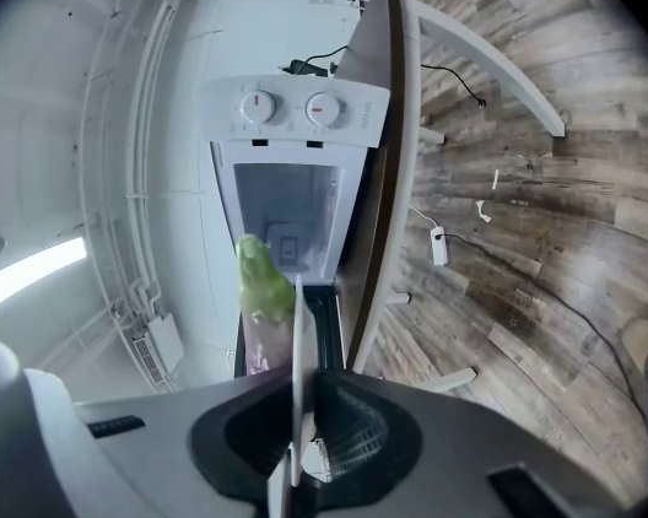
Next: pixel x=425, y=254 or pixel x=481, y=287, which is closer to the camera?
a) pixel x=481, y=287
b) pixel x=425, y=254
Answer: a) pixel x=481, y=287
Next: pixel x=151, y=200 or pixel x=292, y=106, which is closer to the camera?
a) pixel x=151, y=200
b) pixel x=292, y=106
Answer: b) pixel x=292, y=106
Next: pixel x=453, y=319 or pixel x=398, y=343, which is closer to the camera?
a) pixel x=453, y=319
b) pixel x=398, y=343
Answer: a) pixel x=453, y=319
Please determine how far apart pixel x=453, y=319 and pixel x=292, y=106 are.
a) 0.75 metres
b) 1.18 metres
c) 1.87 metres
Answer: b) 1.18 metres
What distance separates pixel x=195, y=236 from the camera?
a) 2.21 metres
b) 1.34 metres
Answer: a) 2.21 metres
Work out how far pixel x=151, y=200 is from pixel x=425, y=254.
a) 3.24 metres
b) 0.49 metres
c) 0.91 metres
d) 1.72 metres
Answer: a) 3.24 metres
